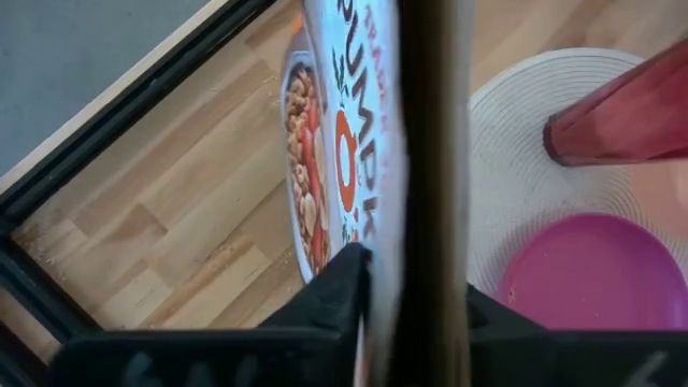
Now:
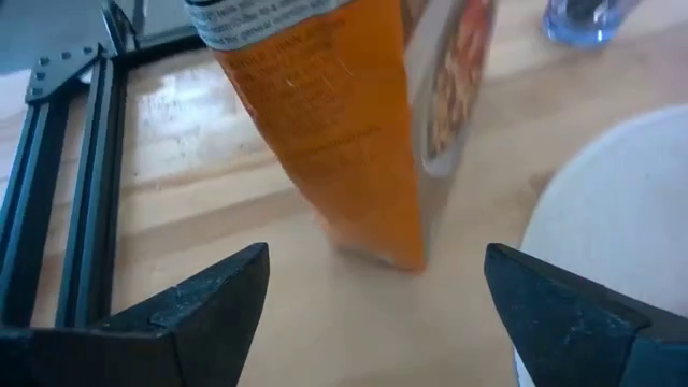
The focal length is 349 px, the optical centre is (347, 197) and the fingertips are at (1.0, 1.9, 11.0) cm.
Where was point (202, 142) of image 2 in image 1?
[159, 271]
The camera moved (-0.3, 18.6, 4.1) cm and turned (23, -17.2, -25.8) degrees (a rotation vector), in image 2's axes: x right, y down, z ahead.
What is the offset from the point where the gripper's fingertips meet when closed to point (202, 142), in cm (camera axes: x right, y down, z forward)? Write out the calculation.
Match in image 1: (159, 271)
Lens distortion: small
Without the rotation = (159, 271) rotated by (-23, 17.2, 25.8) degrees = (218, 341)
Disparity in y = 341 - 142 = 199 px
Pixels from centre = 341 - 197 = 144 px
Depth = (focal length × move down - pixels from centre × move ahead) / disparity = (349 × 18.6 - 144 × 4.1) / 199 = (6491.4 - 590.4) / 199 = 5901 / 199 = 29.7 cm
Right of the camera = (x - centre x) × depth / focal length = (202 - 347) × 29.7 / 349 = -12.3 cm
Down from the camera = (y - centre y) × depth / focal length = (142 - 197) × 29.7 / 349 = -4.7 cm
From the fingertips = (right, down, depth) - fingertips = (-12.3, -4.7, 29.7) - (1.0, 1.9, 11.0) = (-13.3, -6.6, 18.7) cm
Between the fingers? no
